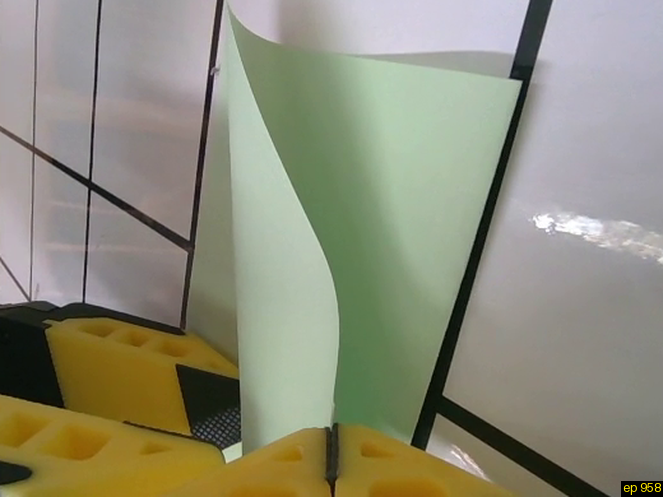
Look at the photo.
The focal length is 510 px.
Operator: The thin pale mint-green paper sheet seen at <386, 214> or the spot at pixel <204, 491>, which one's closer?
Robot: the spot at pixel <204, 491>
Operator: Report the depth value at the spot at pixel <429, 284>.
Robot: around 99 mm
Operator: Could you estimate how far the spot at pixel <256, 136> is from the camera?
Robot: around 109 mm
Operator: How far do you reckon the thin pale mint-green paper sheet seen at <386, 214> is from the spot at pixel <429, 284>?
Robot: around 17 mm
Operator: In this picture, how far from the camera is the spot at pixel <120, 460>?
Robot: around 91 mm
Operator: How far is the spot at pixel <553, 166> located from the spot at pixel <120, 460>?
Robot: around 92 mm
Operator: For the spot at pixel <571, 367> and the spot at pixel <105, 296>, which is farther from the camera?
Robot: the spot at pixel <105, 296>
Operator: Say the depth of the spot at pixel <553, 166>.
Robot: around 81 mm
